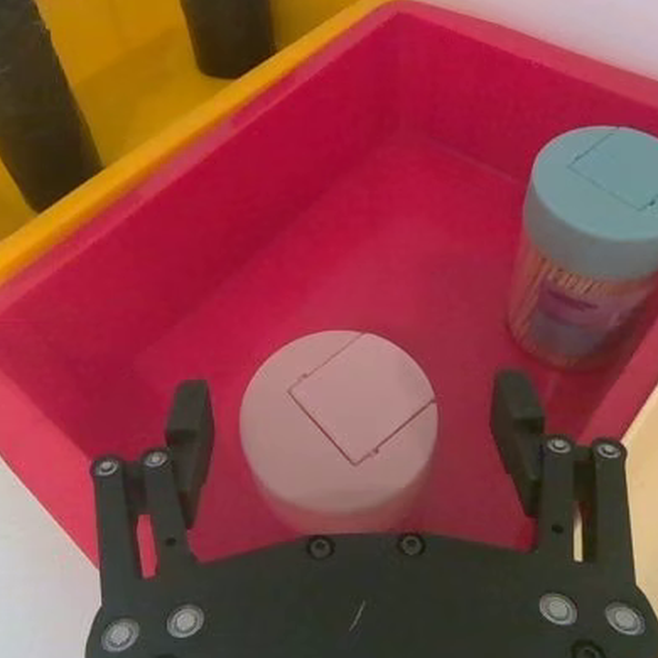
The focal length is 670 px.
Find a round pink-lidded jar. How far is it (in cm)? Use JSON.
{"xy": [339, 456], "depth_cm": 15.8}
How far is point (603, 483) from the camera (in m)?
0.141
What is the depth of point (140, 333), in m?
0.267
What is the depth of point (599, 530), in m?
0.131
